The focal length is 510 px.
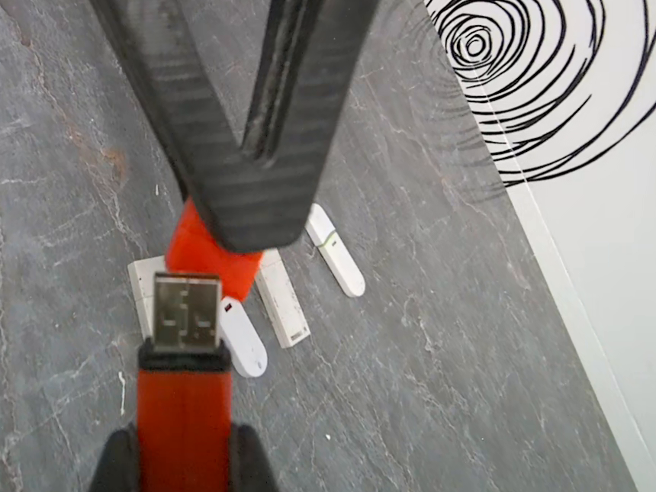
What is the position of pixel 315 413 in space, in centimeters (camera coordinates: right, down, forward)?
(-1.1, 8.1, 29.4)

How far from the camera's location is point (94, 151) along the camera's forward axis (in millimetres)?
225

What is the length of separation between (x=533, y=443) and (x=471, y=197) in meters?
0.183

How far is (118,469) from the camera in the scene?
0.259 feet

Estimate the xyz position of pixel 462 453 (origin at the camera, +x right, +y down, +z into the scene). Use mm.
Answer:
(76, 119, 386)

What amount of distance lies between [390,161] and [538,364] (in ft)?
0.669

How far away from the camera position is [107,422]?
20.3 centimetres

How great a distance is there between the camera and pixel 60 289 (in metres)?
0.198

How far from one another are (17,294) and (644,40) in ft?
1.873

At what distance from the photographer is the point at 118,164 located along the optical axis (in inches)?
9.21

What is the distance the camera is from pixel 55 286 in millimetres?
196

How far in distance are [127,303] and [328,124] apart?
0.542 ft

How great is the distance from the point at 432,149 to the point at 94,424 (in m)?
0.367

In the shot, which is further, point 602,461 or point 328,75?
point 602,461

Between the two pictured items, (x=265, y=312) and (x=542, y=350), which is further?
(x=542, y=350)

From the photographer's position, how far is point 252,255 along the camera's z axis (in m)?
0.097

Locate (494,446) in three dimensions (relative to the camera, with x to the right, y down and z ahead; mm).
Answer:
(102, 122, 416)

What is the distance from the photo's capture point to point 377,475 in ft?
1.047

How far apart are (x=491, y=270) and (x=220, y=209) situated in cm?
43.6

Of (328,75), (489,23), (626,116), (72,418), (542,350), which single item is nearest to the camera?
(328,75)

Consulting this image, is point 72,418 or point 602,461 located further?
point 602,461

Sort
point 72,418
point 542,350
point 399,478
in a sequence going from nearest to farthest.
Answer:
point 72,418 → point 399,478 → point 542,350

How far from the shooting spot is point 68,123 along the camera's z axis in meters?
0.217
